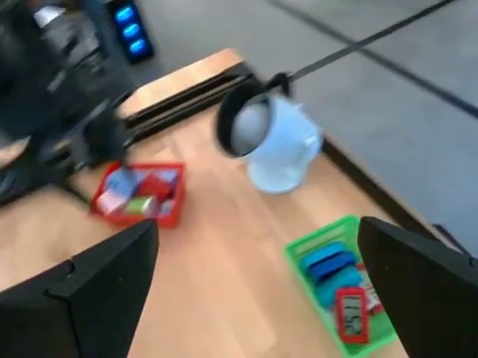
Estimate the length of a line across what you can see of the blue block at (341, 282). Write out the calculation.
Real span ~ 6.4 cm
Edge pixels: (319, 300), (358, 270)
Span in pixels = sqrt((358 - 319)**2 + (300 - 270)**2) = 49 px
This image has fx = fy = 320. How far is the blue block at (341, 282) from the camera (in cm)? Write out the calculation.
Distance from the camera = focal length * real span / span in pixels = 320 * 6.4 / 49 = 41.8 cm
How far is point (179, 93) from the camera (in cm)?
75.3
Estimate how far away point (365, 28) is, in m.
2.33
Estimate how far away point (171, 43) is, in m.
2.69
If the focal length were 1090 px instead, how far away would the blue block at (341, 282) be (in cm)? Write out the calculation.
Distance from the camera = focal length * real span / span in pixels = 1090 * 6.4 / 49 = 142.4 cm
